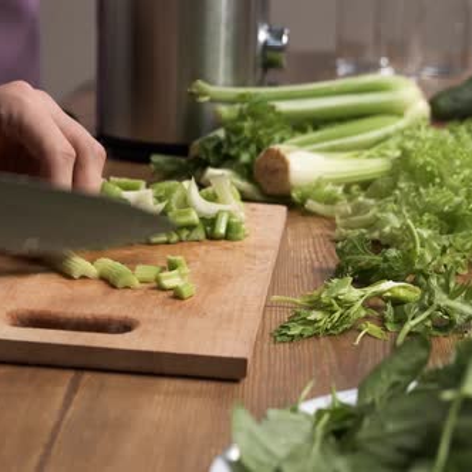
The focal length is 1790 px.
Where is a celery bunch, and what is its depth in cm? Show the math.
Position in the image: (300, 132)
Opposite edges: (152, 158), (428, 110)
Span in the image = √((428 − 152)² + (158 − 110)²) = 280 px
True span ≈ 21.9 cm
Distance from the camera = focal length × true span / span in the image = 1790 × 21.9 / 280 = 140.0 cm
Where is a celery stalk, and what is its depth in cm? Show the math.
Position in the image: (300, 88)
Opposite edges: (195, 94), (411, 83)
Span in the image = √((411 − 195)² + (94 − 83)²) = 216 px
True span ≈ 17.5 cm
Distance from the camera = focal length × true span / span in the image = 1790 × 17.5 / 216 = 145.0 cm
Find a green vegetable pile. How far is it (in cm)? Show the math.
Position in the image: (127, 276)
Opposite edges: (49, 262), (195, 286)
Span in the image = √((195 − 49)² + (286 − 262)²) = 148 px
True span ≈ 9.1 cm
Distance from the camera = focal length × true span / span in the image = 1790 × 9.1 / 148 = 110.1 cm
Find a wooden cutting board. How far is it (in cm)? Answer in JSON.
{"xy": [94, 310], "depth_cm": 105.7}
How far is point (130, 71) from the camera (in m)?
1.477
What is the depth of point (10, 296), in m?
1.077
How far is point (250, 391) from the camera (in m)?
0.975
